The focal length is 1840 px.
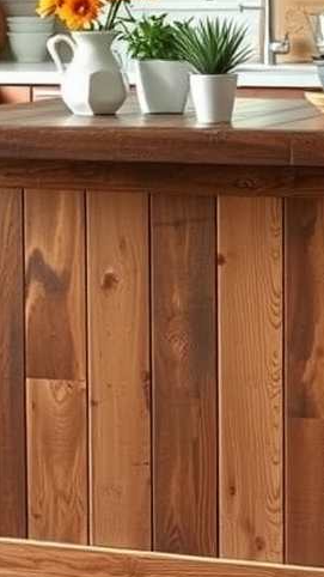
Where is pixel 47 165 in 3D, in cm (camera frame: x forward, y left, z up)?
(341, 21, 23)

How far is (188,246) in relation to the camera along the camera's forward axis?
3.36 m

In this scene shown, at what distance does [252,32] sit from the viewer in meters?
6.54

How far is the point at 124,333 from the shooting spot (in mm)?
3424

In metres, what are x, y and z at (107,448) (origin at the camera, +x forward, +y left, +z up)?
(3.47, 0.10, -0.30)

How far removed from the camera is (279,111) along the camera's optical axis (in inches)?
145

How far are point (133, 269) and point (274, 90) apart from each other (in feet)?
8.19

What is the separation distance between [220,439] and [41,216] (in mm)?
532

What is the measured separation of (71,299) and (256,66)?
2.74m

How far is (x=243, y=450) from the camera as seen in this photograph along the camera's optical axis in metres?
3.37

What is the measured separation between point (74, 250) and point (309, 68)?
2589 millimetres

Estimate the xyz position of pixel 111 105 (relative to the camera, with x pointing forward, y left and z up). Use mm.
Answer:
(3572, 98, 355)

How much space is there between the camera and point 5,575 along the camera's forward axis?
356cm

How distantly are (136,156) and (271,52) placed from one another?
122 inches

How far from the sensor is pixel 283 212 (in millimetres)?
3267

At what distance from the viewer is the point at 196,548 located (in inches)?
135

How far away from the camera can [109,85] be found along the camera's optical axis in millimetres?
3568

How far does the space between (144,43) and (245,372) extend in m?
0.68
